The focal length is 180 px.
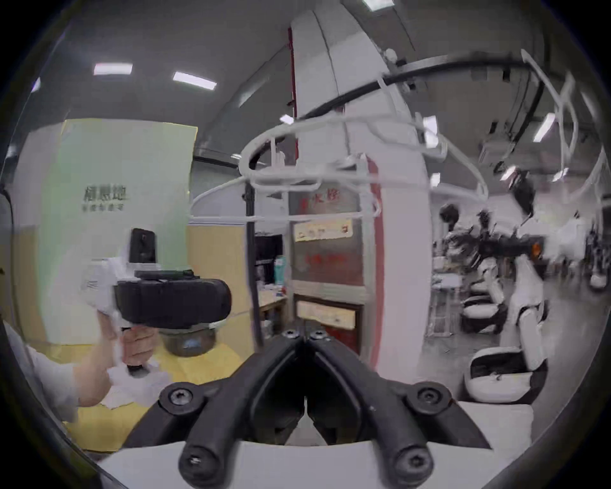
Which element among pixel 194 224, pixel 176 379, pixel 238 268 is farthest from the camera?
pixel 238 268

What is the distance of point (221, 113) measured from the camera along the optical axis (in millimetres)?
3744

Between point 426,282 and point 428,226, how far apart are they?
335 mm

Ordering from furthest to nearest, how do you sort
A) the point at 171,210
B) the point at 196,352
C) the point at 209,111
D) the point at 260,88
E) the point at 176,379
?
the point at 209,111 > the point at 260,88 > the point at 171,210 > the point at 196,352 > the point at 176,379

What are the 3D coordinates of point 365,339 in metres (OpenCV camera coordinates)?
(0.357, 0.571, 0.952)

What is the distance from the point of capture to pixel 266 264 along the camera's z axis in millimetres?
3125

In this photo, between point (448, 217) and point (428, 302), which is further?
point (448, 217)

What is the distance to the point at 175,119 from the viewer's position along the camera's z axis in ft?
11.567

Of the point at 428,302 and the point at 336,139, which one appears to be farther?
the point at 336,139

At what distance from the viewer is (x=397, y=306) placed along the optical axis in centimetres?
102.2

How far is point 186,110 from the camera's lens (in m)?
3.373

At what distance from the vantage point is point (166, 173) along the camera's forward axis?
2.803 ft

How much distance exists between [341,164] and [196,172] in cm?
508.0

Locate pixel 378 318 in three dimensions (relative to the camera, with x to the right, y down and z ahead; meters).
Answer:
(0.441, 0.446, 0.984)

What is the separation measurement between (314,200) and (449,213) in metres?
4.435

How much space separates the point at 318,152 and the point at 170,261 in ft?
4.505

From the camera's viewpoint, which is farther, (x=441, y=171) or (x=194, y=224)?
(x=441, y=171)

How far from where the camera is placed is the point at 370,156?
1117mm

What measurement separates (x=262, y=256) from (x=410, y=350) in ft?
8.788

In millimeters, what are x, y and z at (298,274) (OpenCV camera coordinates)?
(-55, 219, 1297)

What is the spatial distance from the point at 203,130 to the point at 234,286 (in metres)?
5.648

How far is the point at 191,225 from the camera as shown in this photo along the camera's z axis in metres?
1.003

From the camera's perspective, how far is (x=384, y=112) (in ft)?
3.308
